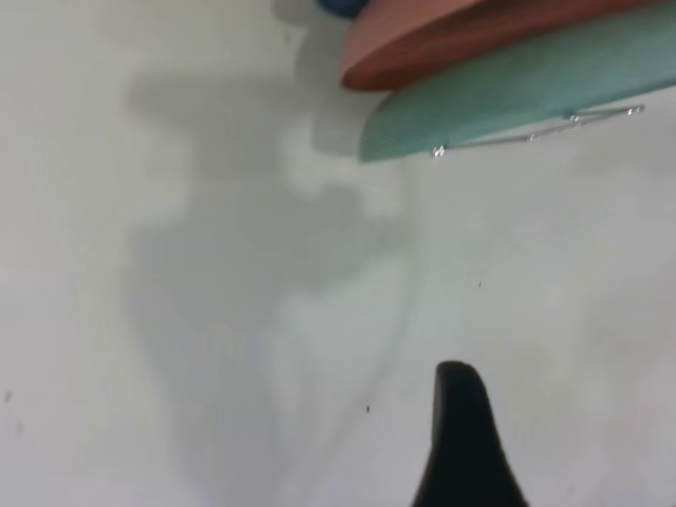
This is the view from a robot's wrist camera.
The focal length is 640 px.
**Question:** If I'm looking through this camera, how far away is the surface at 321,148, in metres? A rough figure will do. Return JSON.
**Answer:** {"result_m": 0.39}

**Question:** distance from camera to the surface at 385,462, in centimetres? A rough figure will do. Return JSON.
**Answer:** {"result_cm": 42}

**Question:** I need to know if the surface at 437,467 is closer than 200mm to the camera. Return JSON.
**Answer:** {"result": true}

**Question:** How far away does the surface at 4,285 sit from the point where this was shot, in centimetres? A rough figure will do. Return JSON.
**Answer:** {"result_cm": 38}

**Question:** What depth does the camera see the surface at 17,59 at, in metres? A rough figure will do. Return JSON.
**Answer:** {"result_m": 0.36}

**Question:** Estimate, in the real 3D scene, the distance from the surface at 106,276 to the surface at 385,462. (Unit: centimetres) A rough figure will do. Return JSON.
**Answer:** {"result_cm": 21}

